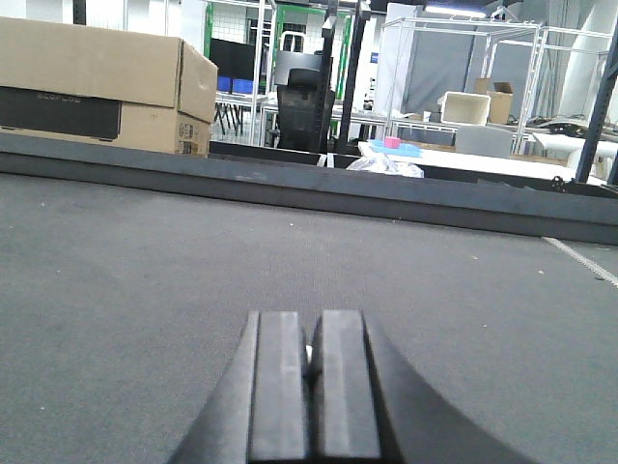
* **viewer distance to the spot at column 362, row 230:** 81.0 centimeters
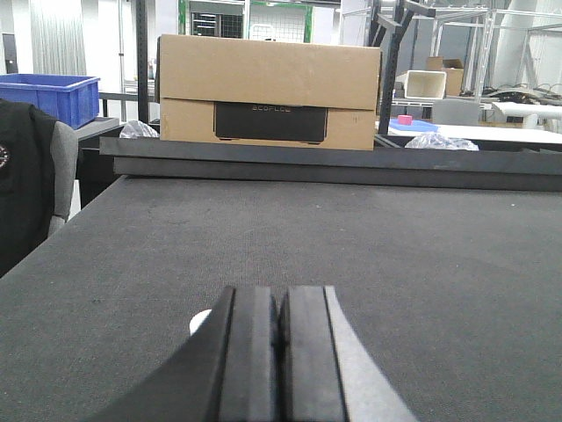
* **viewer distance to the spot at column 304, row 202:** 80.7 centimeters
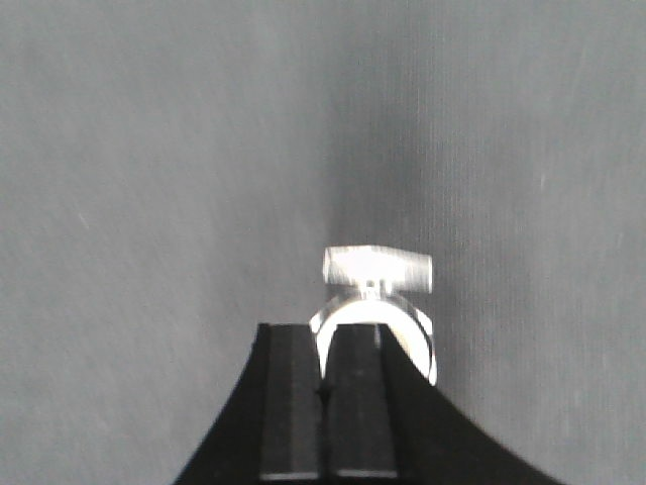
* **viewer distance to the spot at column 639, row 382:** 25.3 centimeters
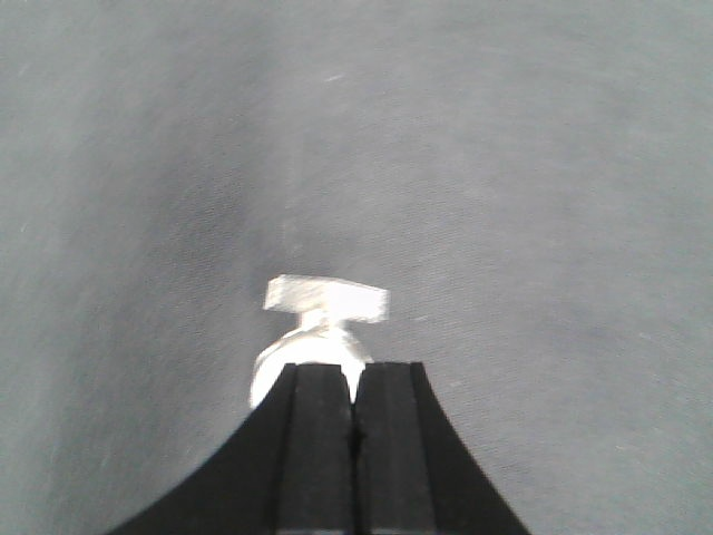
* **viewer distance to the spot at column 87, row 446:** 28.1 centimeters
